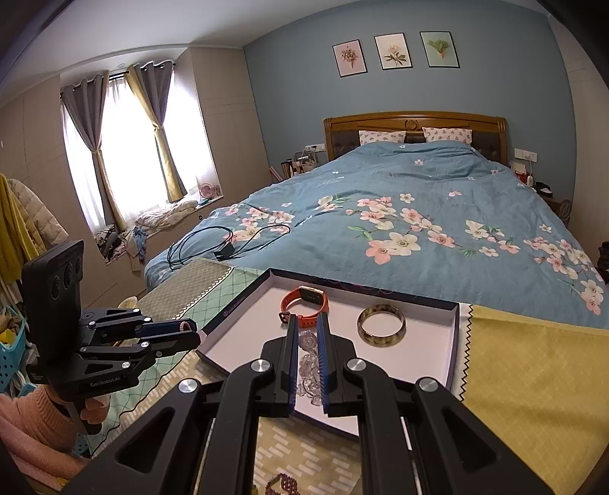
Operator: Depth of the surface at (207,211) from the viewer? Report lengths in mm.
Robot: 2295 millimetres
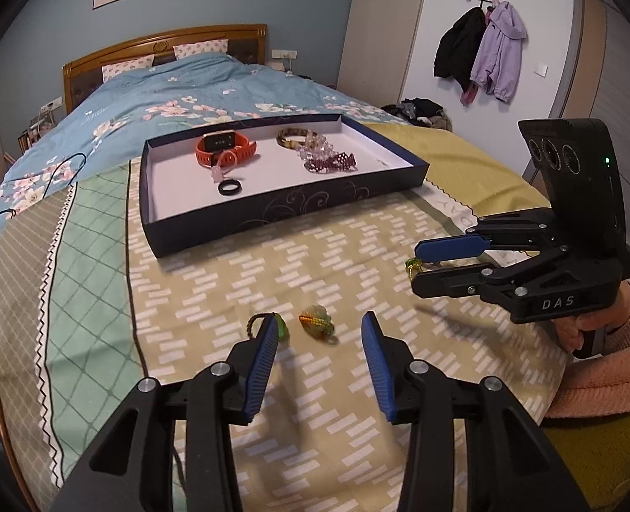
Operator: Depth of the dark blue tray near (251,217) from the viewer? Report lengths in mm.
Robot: 189 millimetres
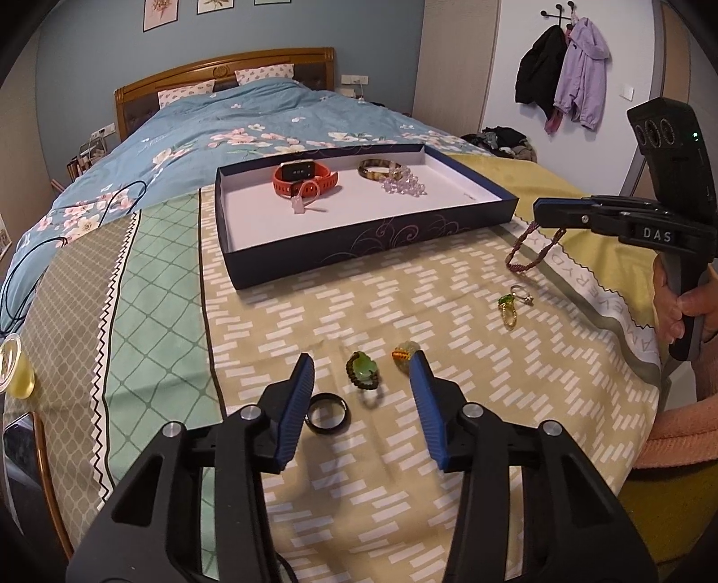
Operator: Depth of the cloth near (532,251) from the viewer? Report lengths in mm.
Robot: 244 millimetres
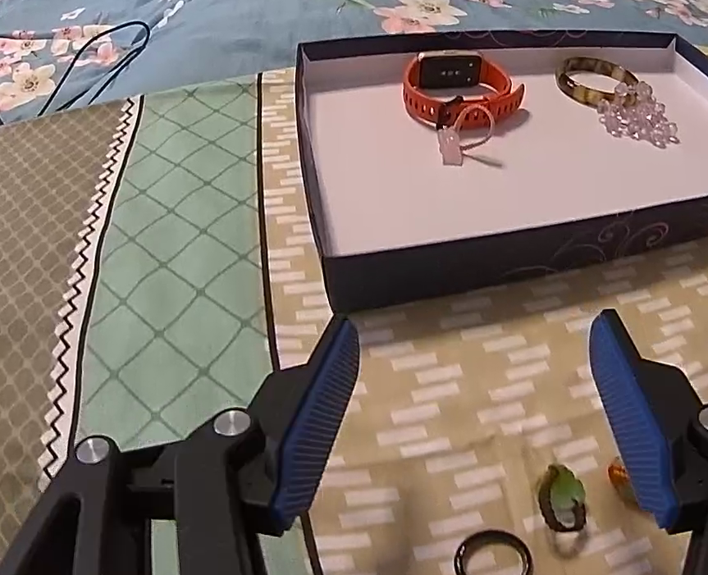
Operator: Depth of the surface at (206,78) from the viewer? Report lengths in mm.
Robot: 451 millimetres
